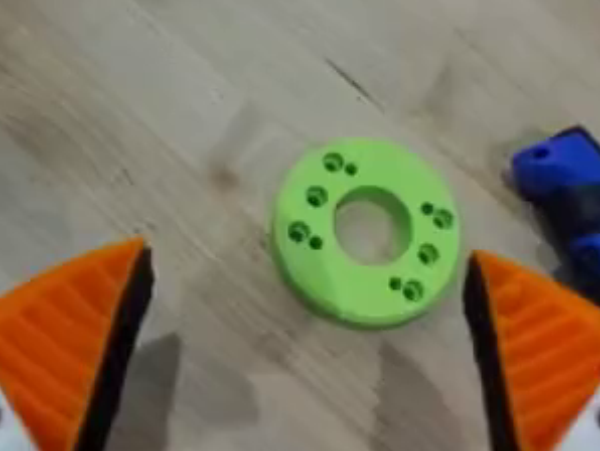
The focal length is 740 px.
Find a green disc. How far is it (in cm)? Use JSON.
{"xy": [359, 170], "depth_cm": 34.0}
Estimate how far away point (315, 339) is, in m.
0.33
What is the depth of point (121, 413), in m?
0.31
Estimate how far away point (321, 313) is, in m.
0.34
